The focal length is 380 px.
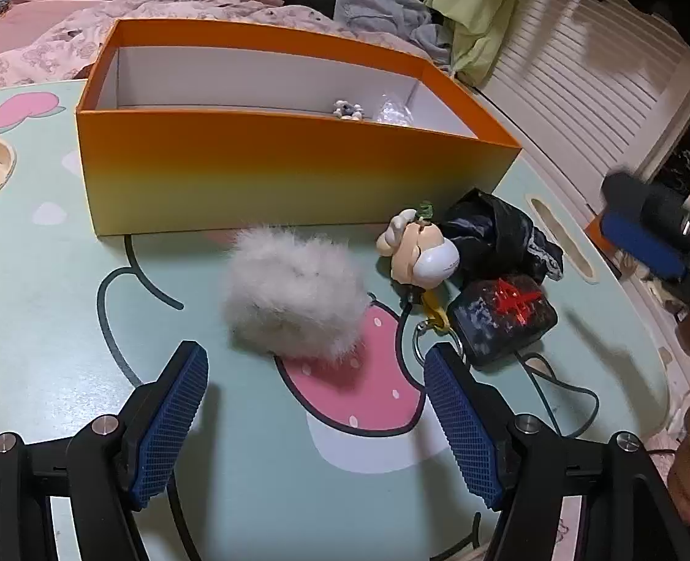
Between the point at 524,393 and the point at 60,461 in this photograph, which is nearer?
the point at 60,461

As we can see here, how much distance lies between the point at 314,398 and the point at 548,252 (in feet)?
0.499

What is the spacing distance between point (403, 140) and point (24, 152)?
22.7 cm

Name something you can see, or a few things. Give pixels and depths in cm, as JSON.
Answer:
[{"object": "orange box", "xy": [291, 172], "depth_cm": 16.6}, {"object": "cartoon figure keychain", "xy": [420, 252], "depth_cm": 16.9}, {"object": "white fluffy ball", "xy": [291, 298], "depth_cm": 12.8}]

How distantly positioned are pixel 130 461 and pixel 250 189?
130mm

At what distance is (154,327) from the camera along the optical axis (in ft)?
0.454

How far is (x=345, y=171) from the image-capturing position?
0.176m

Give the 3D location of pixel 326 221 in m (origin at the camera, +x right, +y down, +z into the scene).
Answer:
(-0.010, -0.032, 0.205)

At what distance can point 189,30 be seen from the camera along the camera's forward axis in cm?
19.6

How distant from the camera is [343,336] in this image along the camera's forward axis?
0.139 m

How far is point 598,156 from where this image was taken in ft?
2.334

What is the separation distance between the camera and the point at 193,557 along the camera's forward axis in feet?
0.307

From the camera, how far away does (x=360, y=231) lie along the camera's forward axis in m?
0.213

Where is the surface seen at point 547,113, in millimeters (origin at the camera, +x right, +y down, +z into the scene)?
(539, -423, 815)

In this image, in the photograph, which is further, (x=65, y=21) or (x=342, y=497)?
(x=65, y=21)

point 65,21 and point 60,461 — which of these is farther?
point 65,21

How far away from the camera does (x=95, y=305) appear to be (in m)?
0.133

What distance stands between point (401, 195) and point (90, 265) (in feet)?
0.540
